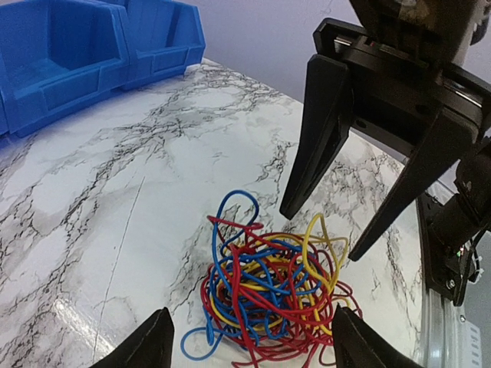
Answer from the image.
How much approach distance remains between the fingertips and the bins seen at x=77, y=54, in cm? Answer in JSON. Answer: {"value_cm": 25.9}
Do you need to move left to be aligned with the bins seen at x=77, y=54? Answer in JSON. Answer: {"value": true}
